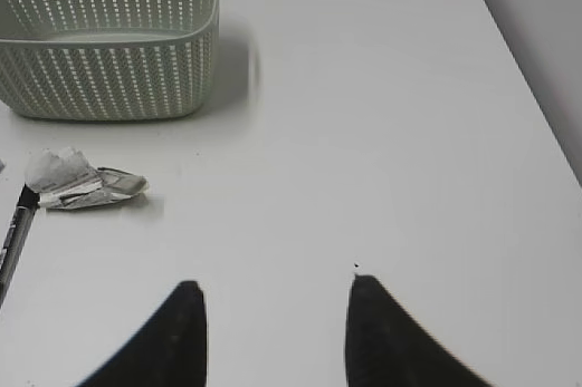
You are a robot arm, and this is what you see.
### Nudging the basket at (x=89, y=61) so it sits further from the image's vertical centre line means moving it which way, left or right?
left

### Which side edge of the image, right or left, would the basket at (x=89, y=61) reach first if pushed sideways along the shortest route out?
left

